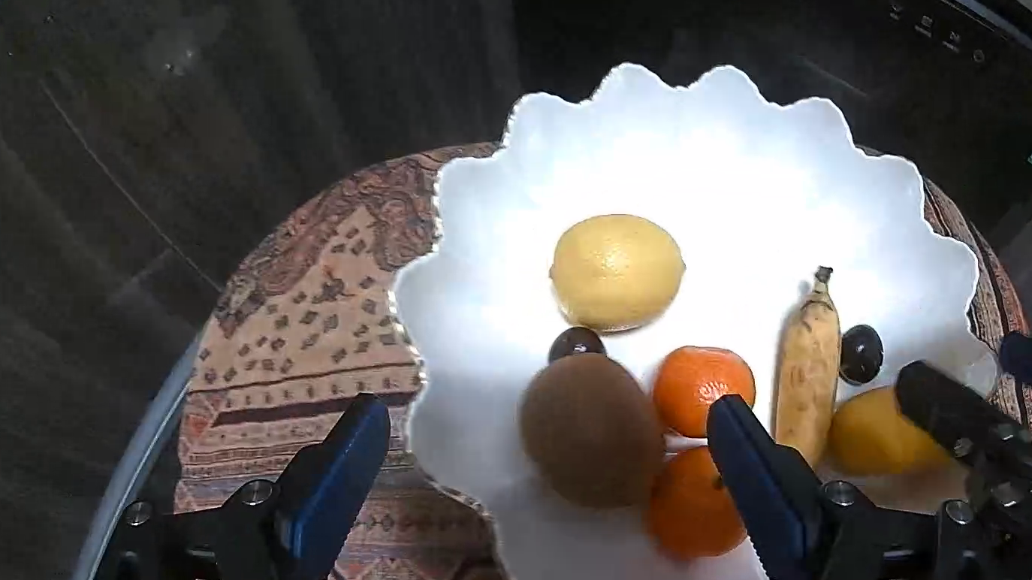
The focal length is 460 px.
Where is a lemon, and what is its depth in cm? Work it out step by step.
Pixel: (618, 273)
Opposite edges: (552, 291), (680, 252)
Size in the image = √((680 - 552)² + (291 - 252)²) = 134 px
Real size ≈ 6.1 cm
Depth = focal length · real size / size in the image = 460 · 6.1 / 134 = 20.9 cm
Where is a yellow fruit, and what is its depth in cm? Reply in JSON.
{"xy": [881, 434], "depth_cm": 14.7}
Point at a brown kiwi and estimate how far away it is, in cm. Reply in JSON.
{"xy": [592, 430], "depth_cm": 15.4}
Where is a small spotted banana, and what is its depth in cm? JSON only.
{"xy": [810, 367], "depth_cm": 18.5}
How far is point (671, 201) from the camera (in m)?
0.26
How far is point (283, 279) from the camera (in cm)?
26.7
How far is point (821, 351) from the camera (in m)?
0.19
